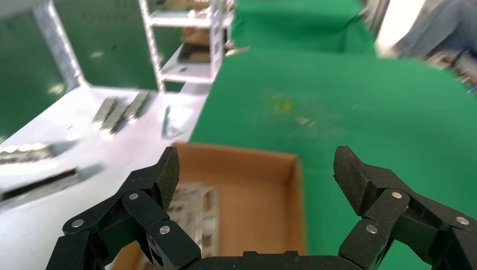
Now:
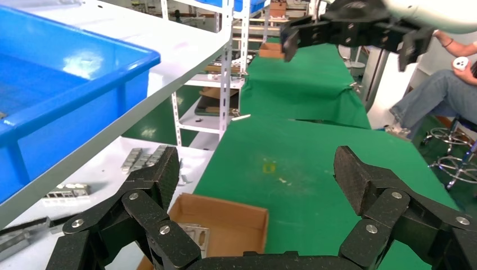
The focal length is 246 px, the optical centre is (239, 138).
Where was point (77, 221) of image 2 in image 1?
on the gripper
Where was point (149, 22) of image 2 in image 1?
out of view
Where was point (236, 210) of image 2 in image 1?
[252, 159]
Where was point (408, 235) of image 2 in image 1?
on the gripper
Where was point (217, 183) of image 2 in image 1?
[219, 128]
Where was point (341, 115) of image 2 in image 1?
[348, 48]
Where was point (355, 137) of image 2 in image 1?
[379, 66]
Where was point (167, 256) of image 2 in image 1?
on the gripper
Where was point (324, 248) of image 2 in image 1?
hidden
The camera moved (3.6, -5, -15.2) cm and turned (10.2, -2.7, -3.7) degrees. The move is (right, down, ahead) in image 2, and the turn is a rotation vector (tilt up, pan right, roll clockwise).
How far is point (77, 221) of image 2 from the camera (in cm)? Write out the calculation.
Match in image 1: it moves with the camera, so can't triangulate
Depth ≈ 9.2 cm
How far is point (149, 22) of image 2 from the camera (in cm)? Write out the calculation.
Match in image 1: out of view, so can't triangulate
Depth ≈ 68.9 cm
